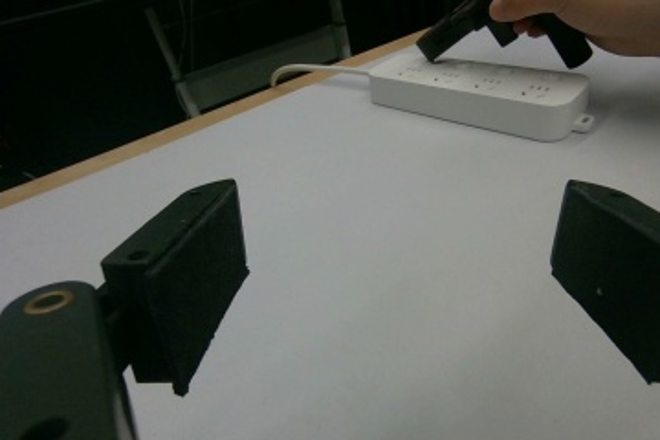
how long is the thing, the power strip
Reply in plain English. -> Roughly 20.0 centimetres.
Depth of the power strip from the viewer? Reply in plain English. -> Roughly 31.3 centimetres from the viewpoint.
